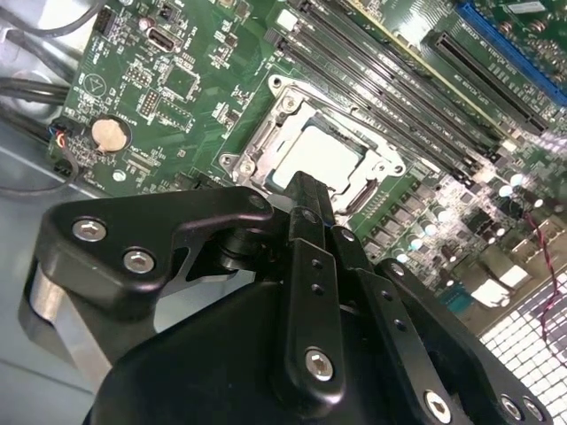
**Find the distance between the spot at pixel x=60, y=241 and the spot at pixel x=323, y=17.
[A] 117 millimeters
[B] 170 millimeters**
[B] 170 millimeters

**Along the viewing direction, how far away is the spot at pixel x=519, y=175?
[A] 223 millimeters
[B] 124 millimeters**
[A] 223 millimeters

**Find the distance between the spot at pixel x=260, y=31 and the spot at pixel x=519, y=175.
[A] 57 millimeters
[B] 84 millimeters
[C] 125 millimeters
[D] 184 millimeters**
[D] 184 millimeters

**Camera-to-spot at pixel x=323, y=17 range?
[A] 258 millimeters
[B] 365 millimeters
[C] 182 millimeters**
[C] 182 millimeters

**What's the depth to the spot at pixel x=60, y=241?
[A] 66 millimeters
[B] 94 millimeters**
[A] 66 millimeters

